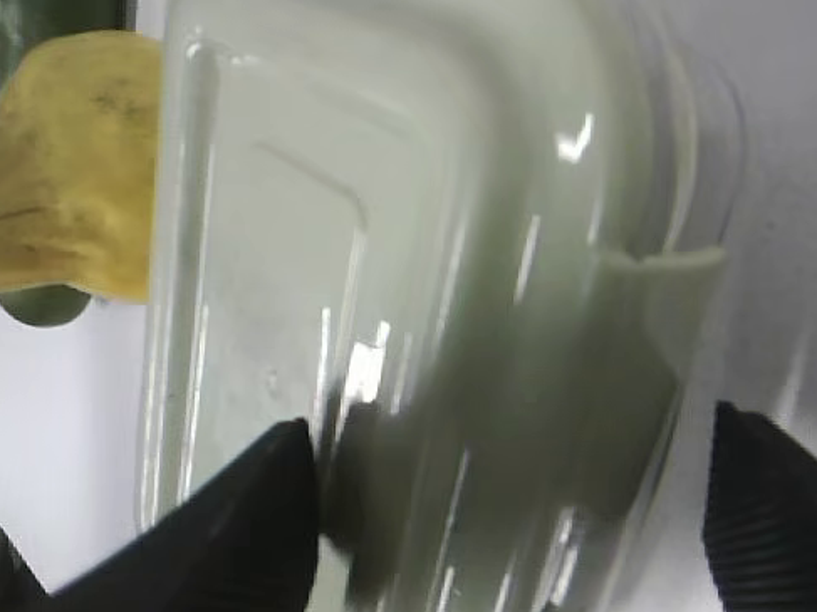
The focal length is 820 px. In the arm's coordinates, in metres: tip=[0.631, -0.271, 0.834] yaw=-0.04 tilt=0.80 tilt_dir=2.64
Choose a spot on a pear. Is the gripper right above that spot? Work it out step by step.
Pear: pixel (66, 165)
Spot straight below the gripper: (514, 473)
Offset right in the image ≈ -0.123 m
Offset up in the image ≈ 0.049 m
Image right, in the arm's axes = (cos(yaw), sin(yaw)) = (cos(-0.04), sin(-0.04)) = (0.999, -0.040)
Image up, in the arm's axes = (-sin(yaw), cos(yaw)) = (0.040, 0.999)
Move = offset right · image right + offset up · image up = -0.123 · (0.999, -0.040) + 0.049 · (0.040, 0.999) = (-0.121, 0.054) m
Target = tip + move = (0.631, -0.271) + (-0.121, 0.054) = (0.510, -0.217) m
Length of the move = √((-0.121)² + 0.054²) = 0.133 m
Lined up (within 0.02 m)? 0.133 ≥ 0.02, so no
